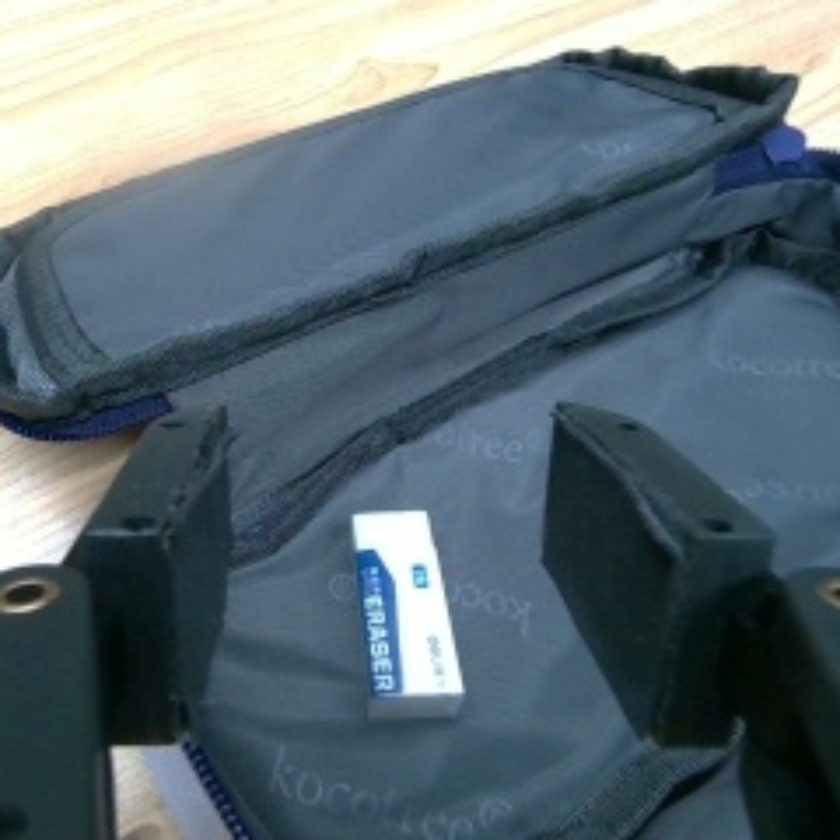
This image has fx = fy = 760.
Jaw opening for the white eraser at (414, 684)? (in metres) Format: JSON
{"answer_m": 0.017}

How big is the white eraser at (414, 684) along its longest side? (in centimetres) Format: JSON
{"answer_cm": 4.2}

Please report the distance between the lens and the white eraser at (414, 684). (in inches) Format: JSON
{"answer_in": 5.8}

